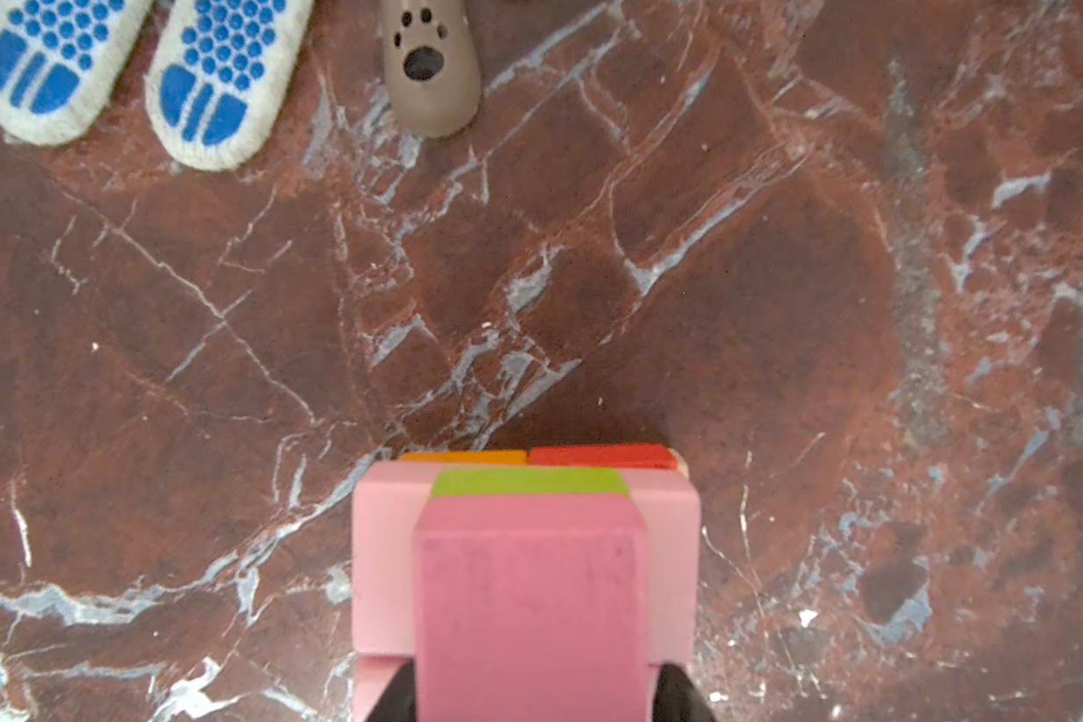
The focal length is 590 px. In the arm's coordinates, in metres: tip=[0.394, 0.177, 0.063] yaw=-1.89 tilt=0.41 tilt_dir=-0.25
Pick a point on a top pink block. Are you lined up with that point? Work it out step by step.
Top pink block: at (533, 688)
Where the gripper would land: (526, 691)
Error right in the image ≈ 0.001 m
Error up in the image ≈ 0.012 m
Image right, in the arm's axes = (cos(yaw), sin(yaw)) = (cos(-1.89), sin(-1.89)) = (-0.314, -0.949)
Image up, in the arm's axes = (-sin(yaw), cos(yaw)) = (0.949, -0.314)
Move = error right × image right + error up × image up = 0.001 × (-0.314, -0.949) + 0.012 × (0.949, -0.314) = (0.011, -0.005) m
Goal = tip + move = (0.394, 0.177) + (0.011, -0.005) = (0.405, 0.172) m
Distance to move = √(0.011² + (-0.005)²) = 0.012 m
Lined up (within 0.02 m)? 0.012 < 0.02, so yes
